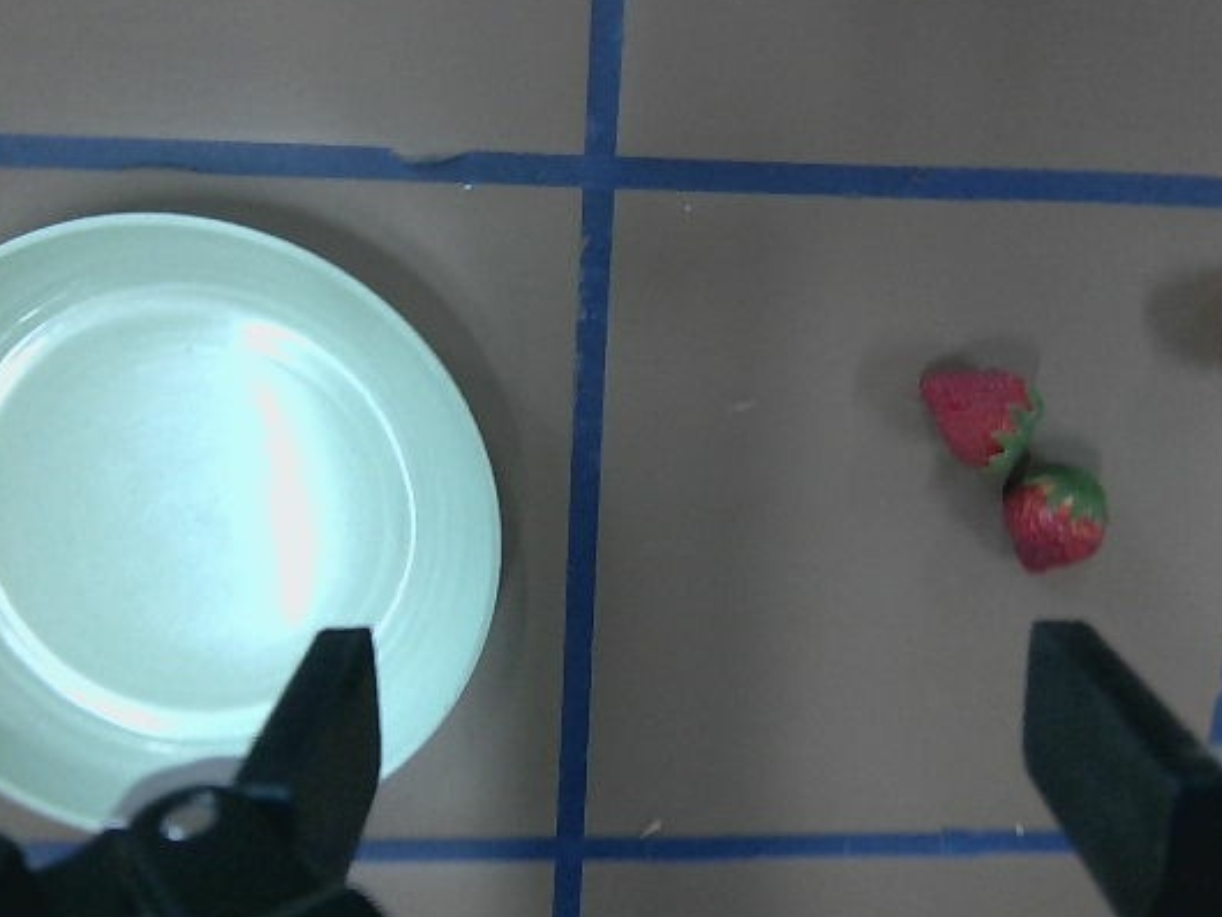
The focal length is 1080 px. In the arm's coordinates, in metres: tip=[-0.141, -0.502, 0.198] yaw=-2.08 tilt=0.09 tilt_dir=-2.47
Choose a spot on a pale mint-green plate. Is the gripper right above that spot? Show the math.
Pale mint-green plate: pixel (165, 451)
Spot straight below the gripper: (620, 366)
Offset right in the image ≈ -0.144 m
Offset up in the image ≈ -0.021 m
Image right, in the arm's axes = (cos(yaw), sin(yaw)) = (cos(-2.08), sin(-2.08)) = (-0.487, -0.873)
Image up, in the arm's axes = (-sin(yaw), cos(yaw)) = (0.873, -0.487)
Move = offset right × image right + offset up × image up = -0.144 × (-0.487, -0.873) + (-0.021) × (0.873, -0.487) = (0.052, 0.136) m
Target = tip + move = (-0.141, -0.502) + (0.052, 0.136) = (-0.089, -0.366) m
Length of the move = √(0.052² + 0.136²) = 0.146 m
Lined up (within 0.02 m)? 0.146 ≥ 0.02, so no
